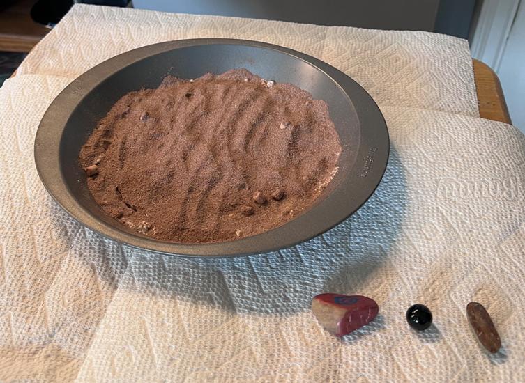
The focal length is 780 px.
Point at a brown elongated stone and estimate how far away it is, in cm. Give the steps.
Pixel: (483, 326)
Opposite edges: (470, 302), (496, 352)
Apparent size = √((496 − 470)² + (352 − 302)²) = 56 px
True size ≈ 3.2 cm
Distance = focal length × true size / apparent size = 780 × 3.2 / 56 = 44.6 cm
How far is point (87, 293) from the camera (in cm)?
46.6
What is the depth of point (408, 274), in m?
0.48
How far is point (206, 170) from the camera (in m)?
0.52
